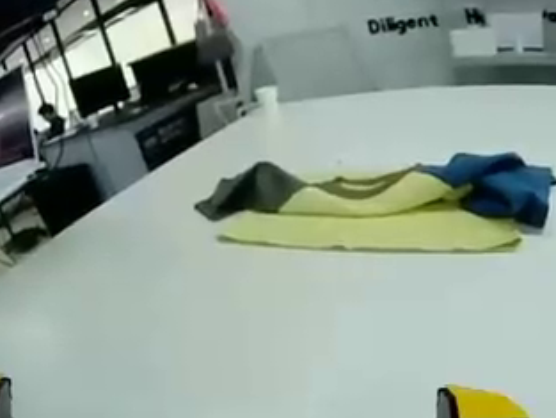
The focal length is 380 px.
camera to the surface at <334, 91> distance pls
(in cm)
About 138.9 cm
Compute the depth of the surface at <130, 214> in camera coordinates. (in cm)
About 65.1 cm
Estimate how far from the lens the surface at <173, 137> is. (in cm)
About 248.6 cm
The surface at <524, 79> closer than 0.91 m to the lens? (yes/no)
No
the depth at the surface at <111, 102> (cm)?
About 287.8 cm
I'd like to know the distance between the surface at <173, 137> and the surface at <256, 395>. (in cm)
About 242.0 cm
